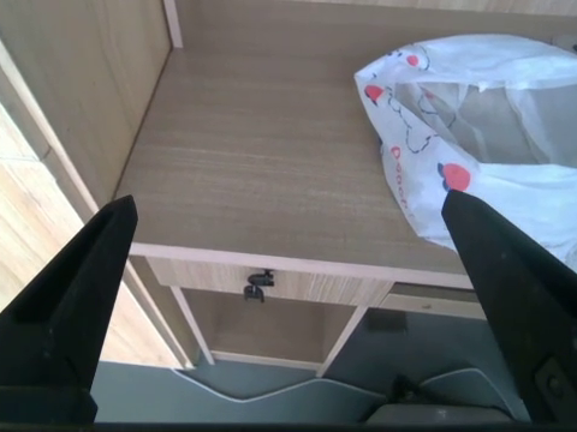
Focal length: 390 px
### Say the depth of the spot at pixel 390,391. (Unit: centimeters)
~98 centimeters.

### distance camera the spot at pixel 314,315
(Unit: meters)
~0.94 meters.

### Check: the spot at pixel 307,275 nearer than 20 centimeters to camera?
No.

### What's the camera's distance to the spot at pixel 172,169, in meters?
~0.44 meters.

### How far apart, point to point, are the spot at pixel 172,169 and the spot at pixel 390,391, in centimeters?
~81 centimeters.

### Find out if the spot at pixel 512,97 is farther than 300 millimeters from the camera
Yes.

